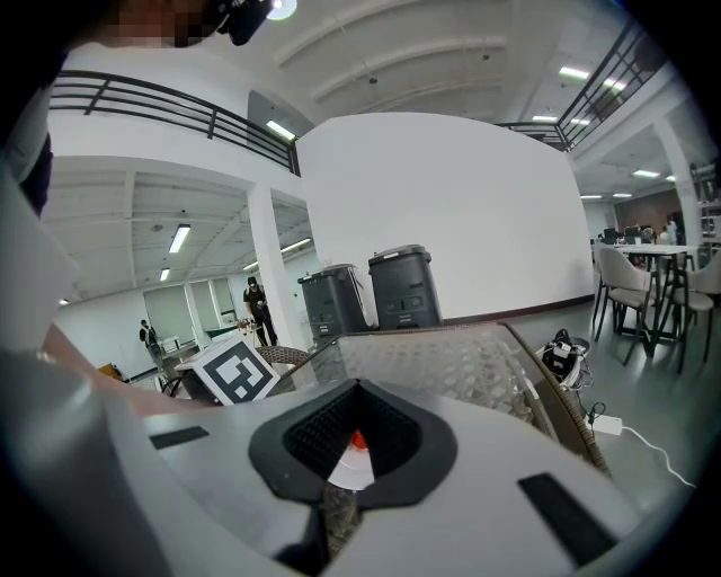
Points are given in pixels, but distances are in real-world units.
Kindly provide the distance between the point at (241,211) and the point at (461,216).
About 329.5 cm apart.
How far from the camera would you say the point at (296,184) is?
Maybe 225.9 cm.
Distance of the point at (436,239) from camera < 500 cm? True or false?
True.
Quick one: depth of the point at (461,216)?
Maybe 172.3 cm.
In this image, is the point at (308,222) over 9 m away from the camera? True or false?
False.
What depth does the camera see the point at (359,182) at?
It's about 205.4 cm away.
